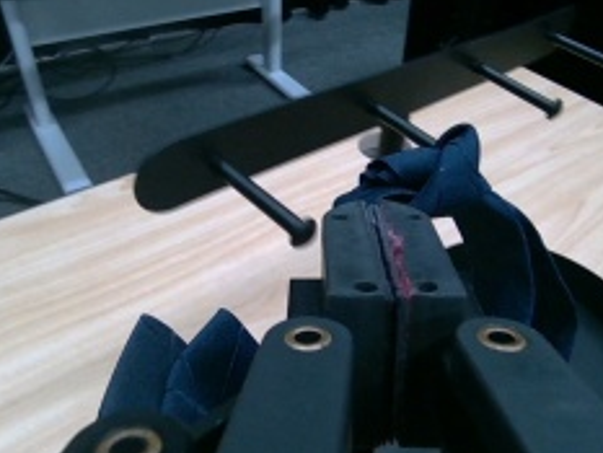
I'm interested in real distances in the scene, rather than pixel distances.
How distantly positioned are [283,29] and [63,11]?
3.267 ft

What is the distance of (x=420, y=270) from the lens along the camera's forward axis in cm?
8.5

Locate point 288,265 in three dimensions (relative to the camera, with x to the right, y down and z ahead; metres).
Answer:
(-0.009, 0.027, 0.399)

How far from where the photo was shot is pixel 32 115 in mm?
1573

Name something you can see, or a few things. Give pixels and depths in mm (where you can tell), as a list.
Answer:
- black rack bar [350, 120]: 199 mm
- blue cloth [472, 198]

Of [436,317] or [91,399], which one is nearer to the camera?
[436,317]

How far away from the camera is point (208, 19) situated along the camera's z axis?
6.914 feet

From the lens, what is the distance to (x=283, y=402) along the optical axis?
0.197ft

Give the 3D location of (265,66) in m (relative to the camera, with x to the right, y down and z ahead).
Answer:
(-0.121, -0.543, 1.896)

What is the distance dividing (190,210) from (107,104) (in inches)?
56.59

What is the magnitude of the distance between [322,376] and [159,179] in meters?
0.107

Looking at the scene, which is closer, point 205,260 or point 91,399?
point 91,399

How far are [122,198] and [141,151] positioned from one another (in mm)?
1170

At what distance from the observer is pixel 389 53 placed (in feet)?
7.094

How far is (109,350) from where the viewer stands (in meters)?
0.341

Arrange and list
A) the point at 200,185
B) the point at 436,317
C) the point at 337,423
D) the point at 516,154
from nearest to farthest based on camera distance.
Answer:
the point at 337,423, the point at 436,317, the point at 200,185, the point at 516,154

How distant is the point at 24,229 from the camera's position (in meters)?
0.416

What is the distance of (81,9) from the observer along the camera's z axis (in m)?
1.495
